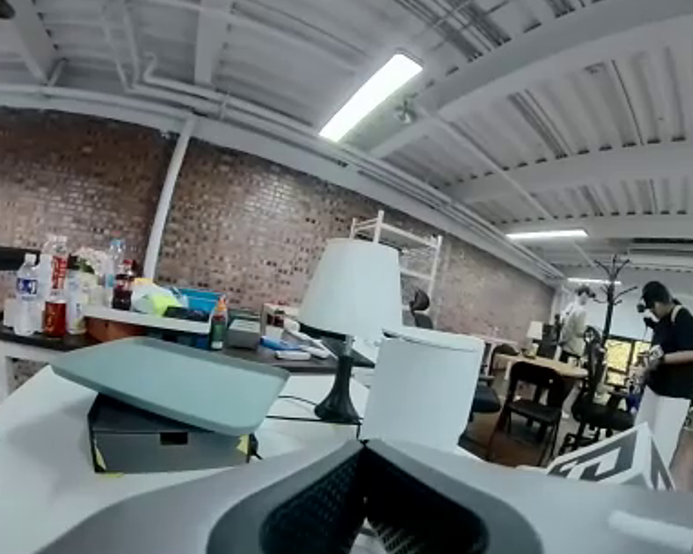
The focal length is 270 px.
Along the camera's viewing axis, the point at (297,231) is 305 cm out.
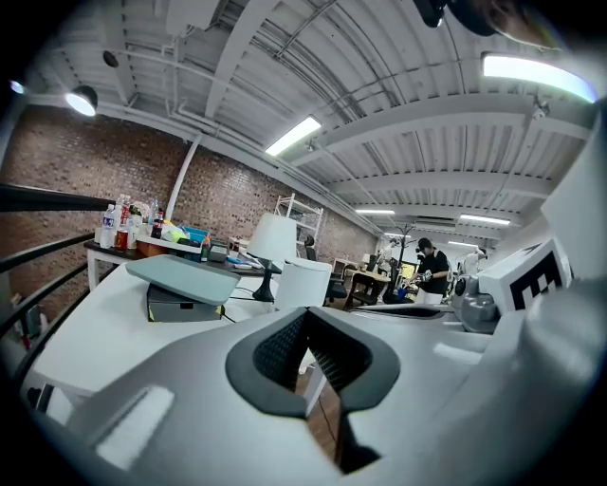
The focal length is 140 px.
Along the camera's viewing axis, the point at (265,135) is 244 cm out.
